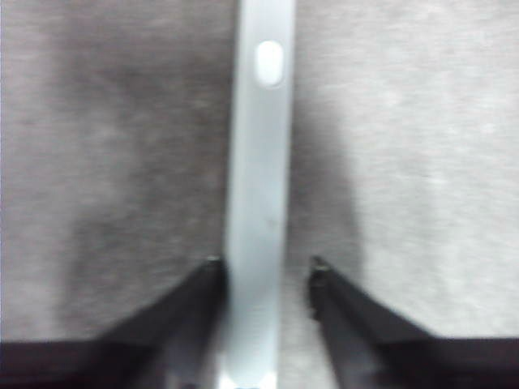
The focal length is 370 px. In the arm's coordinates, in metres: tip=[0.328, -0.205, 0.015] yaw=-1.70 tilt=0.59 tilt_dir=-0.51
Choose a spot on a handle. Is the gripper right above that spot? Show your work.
Handle: pixel (259, 203)
Spot straight below the gripper: (265, 269)
Gap right in the image ≈ -0.007 m
Gap up in the image ≈ 0.020 m
Image right, in the arm's axes = (cos(yaw), sin(yaw)) = (cos(-1.70), sin(-1.70)) = (-0.129, -0.992)
Image up, in the arm's axes = (-sin(yaw), cos(yaw)) = (0.992, -0.129)
Move = gap right * image right + gap up * image up = -0.007 * (-0.129, -0.992) + 0.020 * (0.992, -0.129) = (0.021, 0.004) m
Target = tip + move = (0.328, -0.205) + (0.021, 0.004) = (0.349, -0.201) m
Distance to move = sqrt(0.021^2 + 0.004^2) = 0.021 m
Lined up (within 0.02 m)? 0.021 >= 0.02, so no
